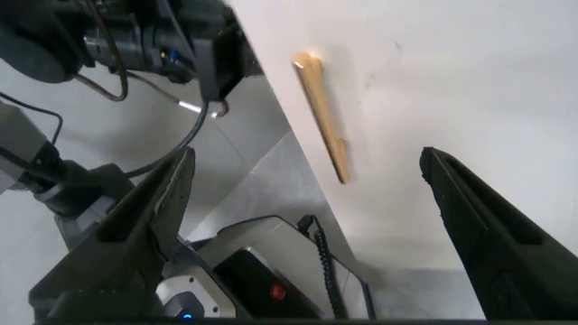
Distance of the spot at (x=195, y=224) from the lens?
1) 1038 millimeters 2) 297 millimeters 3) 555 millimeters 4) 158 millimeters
1
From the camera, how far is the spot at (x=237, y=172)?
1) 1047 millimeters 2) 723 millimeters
1
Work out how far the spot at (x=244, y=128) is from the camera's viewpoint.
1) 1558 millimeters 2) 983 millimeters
2
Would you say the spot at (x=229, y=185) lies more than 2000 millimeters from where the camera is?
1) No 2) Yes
1
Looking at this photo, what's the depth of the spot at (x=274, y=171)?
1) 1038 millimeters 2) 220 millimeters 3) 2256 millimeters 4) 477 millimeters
1
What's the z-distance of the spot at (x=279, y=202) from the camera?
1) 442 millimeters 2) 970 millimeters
2
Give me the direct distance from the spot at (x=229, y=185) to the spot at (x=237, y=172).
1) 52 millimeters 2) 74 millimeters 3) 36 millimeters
1
